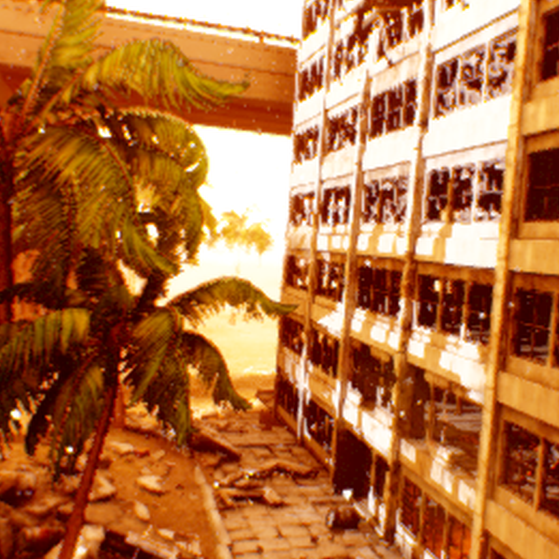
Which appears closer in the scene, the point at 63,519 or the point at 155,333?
the point at 155,333

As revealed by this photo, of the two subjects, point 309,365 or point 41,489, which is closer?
point 41,489

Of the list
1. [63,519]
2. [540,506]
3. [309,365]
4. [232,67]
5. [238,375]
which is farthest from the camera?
[238,375]

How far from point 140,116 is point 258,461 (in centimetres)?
1868

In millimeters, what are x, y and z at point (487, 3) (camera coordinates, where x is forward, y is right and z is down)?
(16758, 5194, -6827)

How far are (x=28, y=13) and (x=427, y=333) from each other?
84.7 ft

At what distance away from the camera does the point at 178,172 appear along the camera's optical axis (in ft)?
38.8

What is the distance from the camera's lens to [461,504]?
16550 millimetres

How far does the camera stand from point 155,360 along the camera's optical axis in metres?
8.84

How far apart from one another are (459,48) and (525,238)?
6.40m

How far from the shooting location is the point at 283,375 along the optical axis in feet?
112

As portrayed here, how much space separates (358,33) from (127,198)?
2253 centimetres

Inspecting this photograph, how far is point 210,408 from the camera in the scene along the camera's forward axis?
1523 inches

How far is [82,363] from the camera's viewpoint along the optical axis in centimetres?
998

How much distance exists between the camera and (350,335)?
24854 mm

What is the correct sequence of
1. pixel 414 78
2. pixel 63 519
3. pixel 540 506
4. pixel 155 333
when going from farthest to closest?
pixel 414 78 → pixel 63 519 → pixel 540 506 → pixel 155 333

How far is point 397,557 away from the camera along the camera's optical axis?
19.7 m

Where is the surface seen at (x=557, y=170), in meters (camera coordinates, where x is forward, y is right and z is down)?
(21.01, 8.80, -3.42)

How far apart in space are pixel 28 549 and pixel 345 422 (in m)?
12.0

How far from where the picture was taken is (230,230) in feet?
226

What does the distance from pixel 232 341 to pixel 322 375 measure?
107 ft

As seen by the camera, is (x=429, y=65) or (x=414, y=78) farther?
(x=414, y=78)

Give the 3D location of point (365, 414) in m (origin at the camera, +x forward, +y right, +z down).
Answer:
(23.01, 2.98, 4.60)
